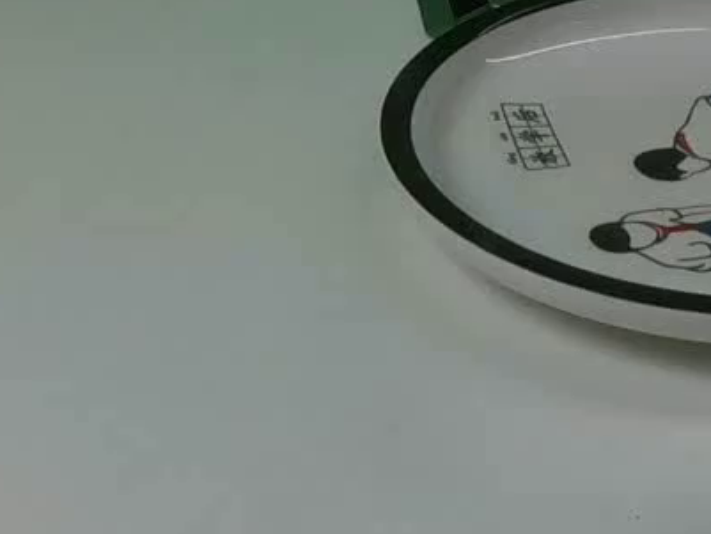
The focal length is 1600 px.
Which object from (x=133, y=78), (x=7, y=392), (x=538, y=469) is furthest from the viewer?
(x=133, y=78)

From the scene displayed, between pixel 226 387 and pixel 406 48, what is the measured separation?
0.623 feet

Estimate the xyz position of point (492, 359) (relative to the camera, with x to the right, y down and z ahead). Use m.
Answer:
(0.033, 0.022, 0.390)

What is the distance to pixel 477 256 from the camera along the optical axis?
1.276ft

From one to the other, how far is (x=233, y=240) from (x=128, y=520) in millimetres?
116

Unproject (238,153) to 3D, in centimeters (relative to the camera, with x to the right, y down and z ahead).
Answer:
(-3.5, -3.4, 48.4)

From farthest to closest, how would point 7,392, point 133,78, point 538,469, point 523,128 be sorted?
point 133,78
point 523,128
point 7,392
point 538,469

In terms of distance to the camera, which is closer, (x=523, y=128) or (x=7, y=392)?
(x=7, y=392)

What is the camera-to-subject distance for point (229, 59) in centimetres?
53.9

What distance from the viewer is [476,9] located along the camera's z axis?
55.6cm

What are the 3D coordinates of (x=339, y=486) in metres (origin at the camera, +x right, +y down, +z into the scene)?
(-0.004, 0.049, 0.352)

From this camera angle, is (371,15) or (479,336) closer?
(479,336)

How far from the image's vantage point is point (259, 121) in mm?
501

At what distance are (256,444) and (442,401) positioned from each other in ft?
0.148

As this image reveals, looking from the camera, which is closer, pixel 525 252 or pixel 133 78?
pixel 525 252

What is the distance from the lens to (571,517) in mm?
341

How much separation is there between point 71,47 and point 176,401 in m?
0.212

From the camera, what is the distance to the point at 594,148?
0.462 metres

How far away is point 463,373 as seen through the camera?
38.5 centimetres

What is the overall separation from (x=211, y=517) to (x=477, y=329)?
91 mm

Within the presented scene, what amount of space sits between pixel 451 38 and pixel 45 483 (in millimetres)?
204

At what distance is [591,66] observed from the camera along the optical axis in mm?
497

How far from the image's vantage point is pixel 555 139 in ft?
1.529
